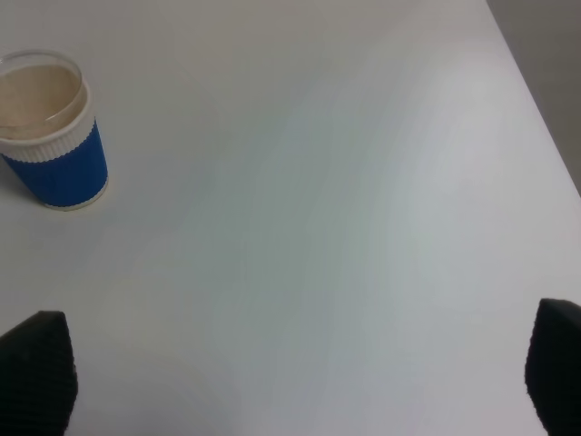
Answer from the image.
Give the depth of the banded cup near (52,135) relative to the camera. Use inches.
13.6
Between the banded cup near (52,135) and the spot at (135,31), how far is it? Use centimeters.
25.5
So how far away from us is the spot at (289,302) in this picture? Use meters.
0.371
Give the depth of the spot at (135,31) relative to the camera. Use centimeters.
56.0
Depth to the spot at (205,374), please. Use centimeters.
33.9
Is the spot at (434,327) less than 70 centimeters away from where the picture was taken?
Yes.
